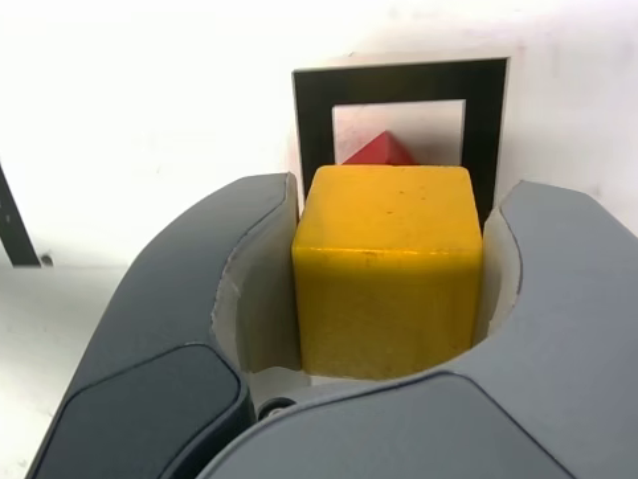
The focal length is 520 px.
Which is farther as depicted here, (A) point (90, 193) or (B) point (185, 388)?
(A) point (90, 193)

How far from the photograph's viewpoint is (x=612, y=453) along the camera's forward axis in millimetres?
54

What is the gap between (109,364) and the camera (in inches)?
2.88

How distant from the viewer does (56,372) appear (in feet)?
1.19

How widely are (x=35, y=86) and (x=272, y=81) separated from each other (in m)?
0.12

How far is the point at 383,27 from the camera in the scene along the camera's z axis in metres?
0.23

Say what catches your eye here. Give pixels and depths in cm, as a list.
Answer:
- yellow cube [388,269]: 10.3 cm

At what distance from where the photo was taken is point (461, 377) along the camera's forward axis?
6.3 cm

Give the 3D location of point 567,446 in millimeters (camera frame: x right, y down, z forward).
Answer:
(26, 22, 55)

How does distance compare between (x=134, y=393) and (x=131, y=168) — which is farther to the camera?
(x=131, y=168)

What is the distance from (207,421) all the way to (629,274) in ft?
0.20

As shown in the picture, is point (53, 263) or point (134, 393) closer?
point (134, 393)

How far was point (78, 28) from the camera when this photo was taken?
0.24 m

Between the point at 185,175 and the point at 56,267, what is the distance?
11.3 cm

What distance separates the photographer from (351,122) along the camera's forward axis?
251mm

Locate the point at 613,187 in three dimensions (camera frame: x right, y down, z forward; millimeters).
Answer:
(143, -26, 256)

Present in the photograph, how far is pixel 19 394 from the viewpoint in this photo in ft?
1.24

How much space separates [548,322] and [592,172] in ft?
0.71
